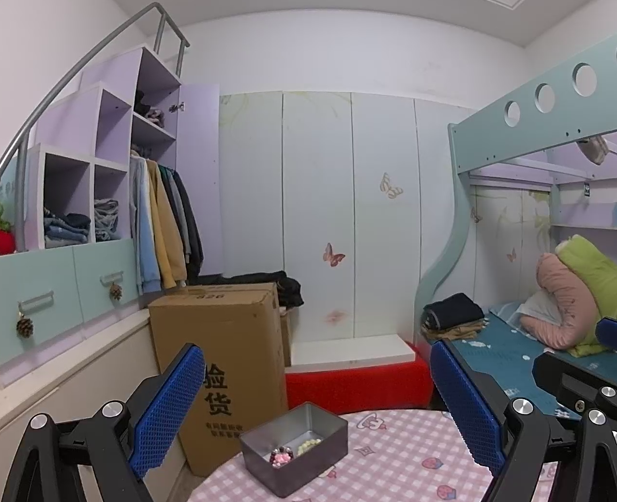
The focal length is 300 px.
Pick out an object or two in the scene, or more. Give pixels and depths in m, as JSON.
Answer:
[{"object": "open grey rectangular metal tin", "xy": [314, 452], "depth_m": 0.343}, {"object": "pink checked bear-print tablecloth", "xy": [368, 500], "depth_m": 0.289}]

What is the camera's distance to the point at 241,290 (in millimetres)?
1126

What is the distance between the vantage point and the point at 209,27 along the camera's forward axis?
152.6 cm

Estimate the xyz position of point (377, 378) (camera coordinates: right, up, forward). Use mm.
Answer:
(340, -621, 1350)

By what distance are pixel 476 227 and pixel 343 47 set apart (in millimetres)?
1419

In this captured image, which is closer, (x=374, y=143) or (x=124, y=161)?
(x=124, y=161)

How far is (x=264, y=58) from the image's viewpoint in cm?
156.5

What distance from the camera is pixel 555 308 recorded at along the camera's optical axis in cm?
116.4

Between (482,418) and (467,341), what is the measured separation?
5.154ft

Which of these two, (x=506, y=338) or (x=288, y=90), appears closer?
(x=506, y=338)

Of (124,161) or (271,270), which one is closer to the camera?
(124,161)

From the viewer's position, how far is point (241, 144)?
1.60m

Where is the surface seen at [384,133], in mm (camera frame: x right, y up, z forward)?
(443, 688, 1622)

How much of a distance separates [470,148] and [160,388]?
1.75 metres

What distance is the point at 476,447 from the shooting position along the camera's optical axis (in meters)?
0.06

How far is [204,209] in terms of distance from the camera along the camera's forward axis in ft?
5.09

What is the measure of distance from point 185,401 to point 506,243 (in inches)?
82.34

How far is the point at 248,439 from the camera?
1.228ft
